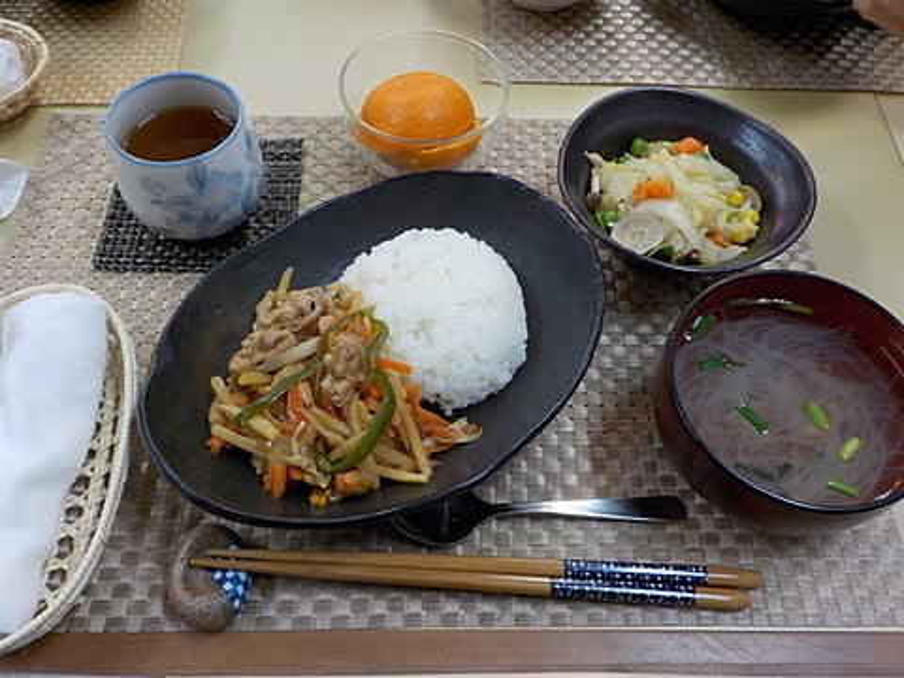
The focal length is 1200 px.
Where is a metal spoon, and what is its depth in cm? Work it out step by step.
Position in the image: (481, 511)
Edges: (390, 522), (684, 507)
Span in pixels = √((684 - 390)² + (522 - 507)²) = 294 px
Actual span ≈ 12.0 cm
Depth = focal length × actual span / span in pixels = 1200 × 12.0 / 294 = 49.0 cm
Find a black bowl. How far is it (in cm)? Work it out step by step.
Position in the image: (322, 260)
Edges: (142, 430), (594, 253)
Span in pixels = √((594 - 142)² + (430 - 253)²) = 485 px
Actual span ≈ 21.2 cm
Depth = focal length × actual span / span in pixels = 1200 × 21.2 / 485 = 52.5 cm
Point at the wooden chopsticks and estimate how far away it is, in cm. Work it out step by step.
Position in the image: (507, 577)
Edges: (191, 560), (761, 582)
Span in pixels = √((761 - 191)² + (582 - 560)²) = 570 px
Actual span ≈ 22.5 cm
Depth = focal length × actual span / span in pixels = 1200 × 22.5 / 570 = 47.4 cm
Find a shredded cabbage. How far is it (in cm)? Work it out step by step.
Position in the image: (675, 202)
Edges: (590, 179), (758, 226)
Span in pixels = √((758 - 590)² + (226 - 179)²) = 174 px
Actual span ≈ 8.3 cm
Depth = focal length × actual span / span in pixels = 1200 × 8.3 / 174 = 57.2 cm
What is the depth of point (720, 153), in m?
0.59
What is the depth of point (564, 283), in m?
0.53
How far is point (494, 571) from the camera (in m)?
0.47
